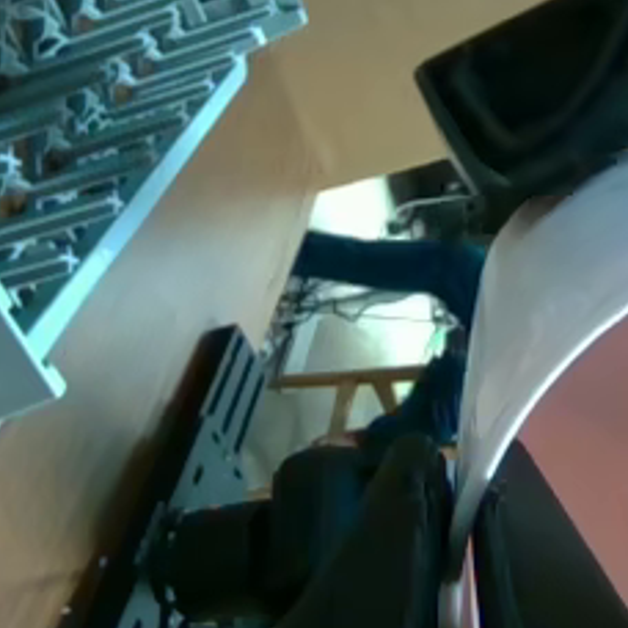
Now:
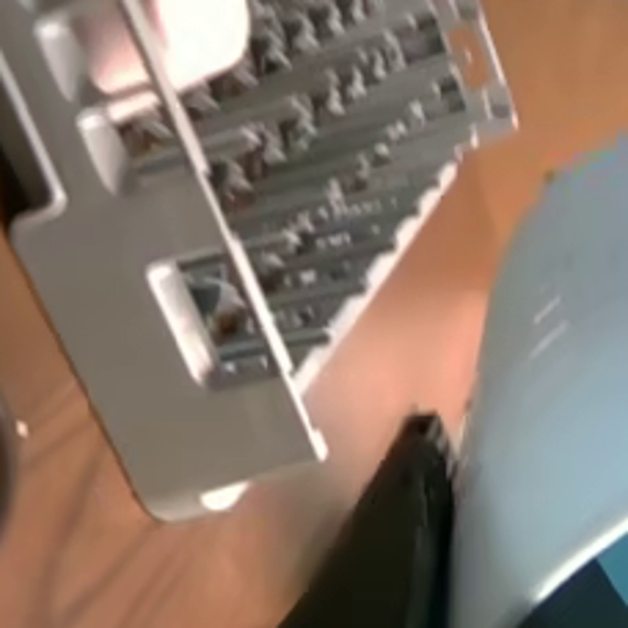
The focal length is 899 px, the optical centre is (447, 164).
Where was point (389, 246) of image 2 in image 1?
[164, 158]
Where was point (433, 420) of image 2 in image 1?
[234, 332]
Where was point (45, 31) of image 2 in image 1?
out of view
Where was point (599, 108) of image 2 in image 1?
[398, 0]
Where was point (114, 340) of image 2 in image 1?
out of view
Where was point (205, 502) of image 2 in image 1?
out of view
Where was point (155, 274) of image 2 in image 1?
out of view
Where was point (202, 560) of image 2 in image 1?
out of view
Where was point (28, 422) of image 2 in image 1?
out of view
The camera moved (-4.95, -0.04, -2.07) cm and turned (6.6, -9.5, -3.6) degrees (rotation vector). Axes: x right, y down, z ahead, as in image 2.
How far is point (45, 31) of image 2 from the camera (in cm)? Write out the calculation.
Match in image 1: out of view, so can't triangulate
Depth by eye ≈ 35.4 cm
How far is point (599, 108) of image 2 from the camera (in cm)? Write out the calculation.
Match in image 1: (398, 0)
Lens distortion: small
Without the rotation = (398, 0) rotated by (-6.6, 9.5, 3.6) degrees = (554, 107)
Disparity in x = 554 - 599 = -45 px
Pixels from centre = 554 - 447 = 107 px
Depth = (focal length · move right - pixels from centre · move ahead) / disparity = (899 · (-4.95) - 107 · (-2.07)) / (-45) = (-4450.05 - (-221.49)) / (-45) = -4228.56 / (-45) = 94.0 cm
